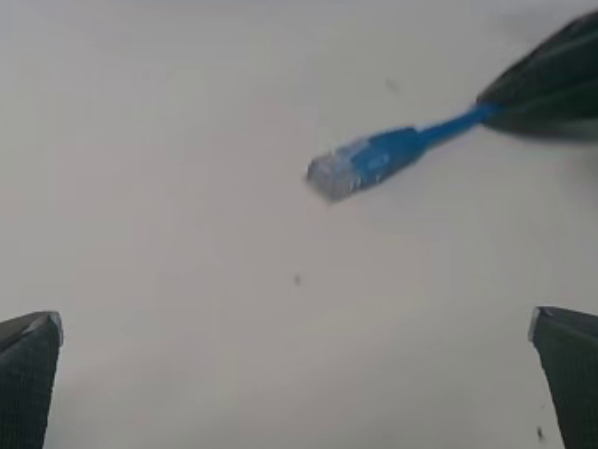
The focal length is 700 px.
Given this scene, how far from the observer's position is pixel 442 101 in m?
0.256

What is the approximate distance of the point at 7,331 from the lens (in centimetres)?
8.5

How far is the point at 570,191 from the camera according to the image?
24.4cm

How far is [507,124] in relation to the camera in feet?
0.837

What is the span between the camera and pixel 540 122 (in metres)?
0.266

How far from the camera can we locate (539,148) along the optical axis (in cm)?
25.5

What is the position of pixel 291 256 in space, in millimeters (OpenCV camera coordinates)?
(-2, 9, 186)

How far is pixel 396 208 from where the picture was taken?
212 millimetres

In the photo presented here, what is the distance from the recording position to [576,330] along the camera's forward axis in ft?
0.305

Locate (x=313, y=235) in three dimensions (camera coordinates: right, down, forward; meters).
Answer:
(0.004, 0.003, 0.194)

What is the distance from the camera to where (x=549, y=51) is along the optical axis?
23.7 cm
